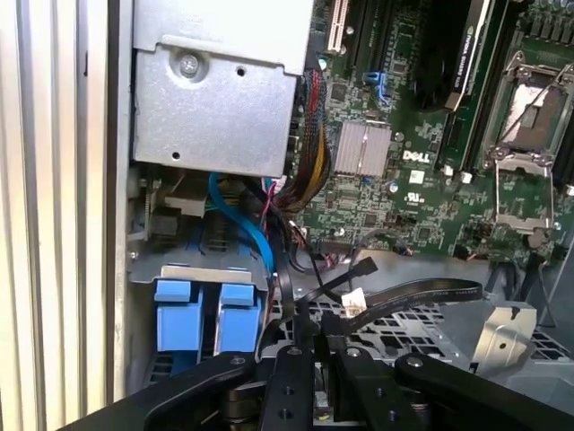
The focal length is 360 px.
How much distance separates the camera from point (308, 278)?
0.337m

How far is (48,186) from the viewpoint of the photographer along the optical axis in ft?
0.981

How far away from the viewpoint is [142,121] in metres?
0.140

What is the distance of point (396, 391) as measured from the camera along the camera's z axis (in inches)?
3.64

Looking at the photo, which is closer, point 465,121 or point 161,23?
point 161,23

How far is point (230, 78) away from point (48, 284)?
0.295 m

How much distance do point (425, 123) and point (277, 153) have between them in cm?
20.6

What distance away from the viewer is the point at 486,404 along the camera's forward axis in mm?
90

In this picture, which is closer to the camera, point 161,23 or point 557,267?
point 161,23

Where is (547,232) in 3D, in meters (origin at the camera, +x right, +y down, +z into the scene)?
(0.266, 0.013, 0.358)

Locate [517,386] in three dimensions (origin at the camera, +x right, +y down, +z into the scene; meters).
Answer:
(0.203, 0.148, 0.310)

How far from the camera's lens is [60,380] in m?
0.356

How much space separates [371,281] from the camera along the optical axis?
1.190 ft

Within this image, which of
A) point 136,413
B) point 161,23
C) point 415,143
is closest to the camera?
point 136,413

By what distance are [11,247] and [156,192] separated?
219 millimetres

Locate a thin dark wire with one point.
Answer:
(285, 287)

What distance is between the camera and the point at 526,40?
0.296m

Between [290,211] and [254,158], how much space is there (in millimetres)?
103
